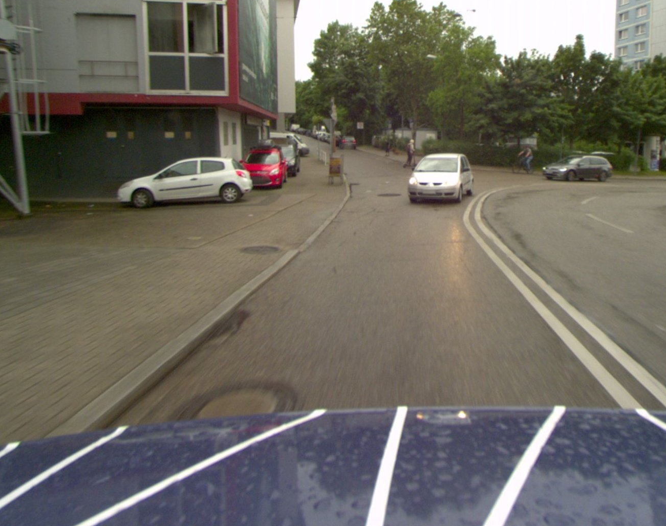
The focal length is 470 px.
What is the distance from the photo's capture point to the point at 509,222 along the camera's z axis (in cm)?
1053

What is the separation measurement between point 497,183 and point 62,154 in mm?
17245

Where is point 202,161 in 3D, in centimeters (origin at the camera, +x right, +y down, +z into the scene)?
(-406, -331, 1542)

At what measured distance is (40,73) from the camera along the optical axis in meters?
15.6

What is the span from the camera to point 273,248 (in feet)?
29.9

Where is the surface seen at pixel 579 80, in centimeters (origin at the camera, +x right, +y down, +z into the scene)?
(2071, -1497, 3445)

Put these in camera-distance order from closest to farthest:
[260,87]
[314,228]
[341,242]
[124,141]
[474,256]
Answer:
[474,256] → [341,242] → [314,228] → [124,141] → [260,87]

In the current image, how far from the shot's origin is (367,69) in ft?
192

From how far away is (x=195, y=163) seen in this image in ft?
50.2

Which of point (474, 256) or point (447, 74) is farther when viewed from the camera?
point (447, 74)

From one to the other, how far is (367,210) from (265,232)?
171 inches

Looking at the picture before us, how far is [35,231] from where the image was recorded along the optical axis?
12520mm

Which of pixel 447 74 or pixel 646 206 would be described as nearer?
pixel 646 206

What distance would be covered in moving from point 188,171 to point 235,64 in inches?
159

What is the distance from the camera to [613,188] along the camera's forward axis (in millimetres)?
18593

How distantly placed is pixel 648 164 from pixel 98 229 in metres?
38.9

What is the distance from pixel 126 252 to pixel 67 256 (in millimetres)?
876

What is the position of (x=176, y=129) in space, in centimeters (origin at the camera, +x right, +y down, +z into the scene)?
(-547, -482, 1710)

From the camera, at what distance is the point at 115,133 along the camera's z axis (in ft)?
56.1

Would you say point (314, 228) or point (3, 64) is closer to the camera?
point (314, 228)

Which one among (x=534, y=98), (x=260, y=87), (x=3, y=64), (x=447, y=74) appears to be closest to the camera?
(x=3, y=64)

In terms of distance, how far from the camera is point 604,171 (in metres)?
24.6

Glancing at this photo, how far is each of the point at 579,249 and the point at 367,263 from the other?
11.8ft
